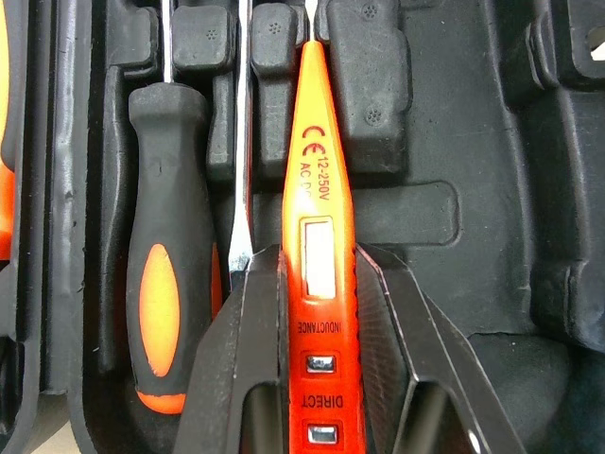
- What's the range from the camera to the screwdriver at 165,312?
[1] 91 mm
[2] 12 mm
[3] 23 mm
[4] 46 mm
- 1
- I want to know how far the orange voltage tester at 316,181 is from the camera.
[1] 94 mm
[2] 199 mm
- 1
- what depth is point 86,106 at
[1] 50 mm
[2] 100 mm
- 2
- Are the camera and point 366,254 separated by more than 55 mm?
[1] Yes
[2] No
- 1
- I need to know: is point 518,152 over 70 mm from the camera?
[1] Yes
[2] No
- 1
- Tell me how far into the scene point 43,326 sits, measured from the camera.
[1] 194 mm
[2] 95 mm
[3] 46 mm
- 2
